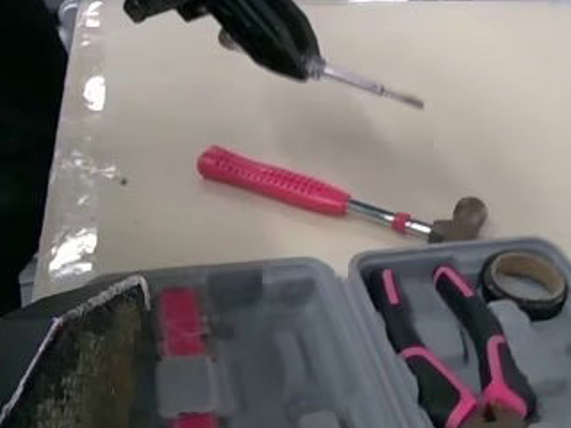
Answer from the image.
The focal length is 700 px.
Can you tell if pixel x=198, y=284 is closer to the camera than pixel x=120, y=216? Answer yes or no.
yes
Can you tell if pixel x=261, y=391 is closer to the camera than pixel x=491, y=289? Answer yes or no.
yes
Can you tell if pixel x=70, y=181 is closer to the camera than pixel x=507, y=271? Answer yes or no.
no
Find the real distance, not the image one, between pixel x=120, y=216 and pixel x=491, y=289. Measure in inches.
8.4
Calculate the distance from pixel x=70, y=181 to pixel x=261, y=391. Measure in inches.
8.7
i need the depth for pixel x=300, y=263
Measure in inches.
13.3
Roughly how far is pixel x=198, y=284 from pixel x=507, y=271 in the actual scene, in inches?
6.0
